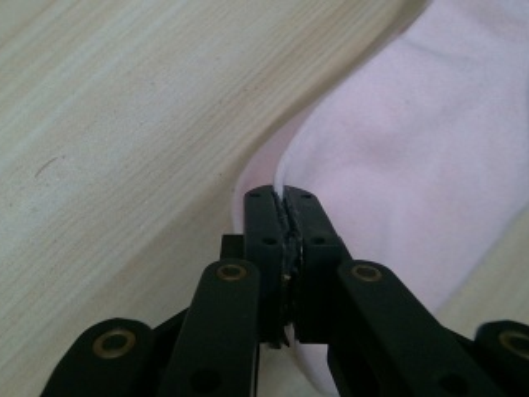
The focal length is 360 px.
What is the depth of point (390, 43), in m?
0.142
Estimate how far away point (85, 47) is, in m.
0.137
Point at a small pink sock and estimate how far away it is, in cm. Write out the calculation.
Pixel: (415, 151)
Endpoints: (364, 66), (516, 210)
Size in pixels = sqrt((516 - 364)^2 + (210 - 66)^2) = 209 px
Physical size ≈ 8.1 cm
Depth = focal length * physical size / size in pixels = 360 * 8.1 / 209 = 14.0 cm
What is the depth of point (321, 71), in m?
0.150
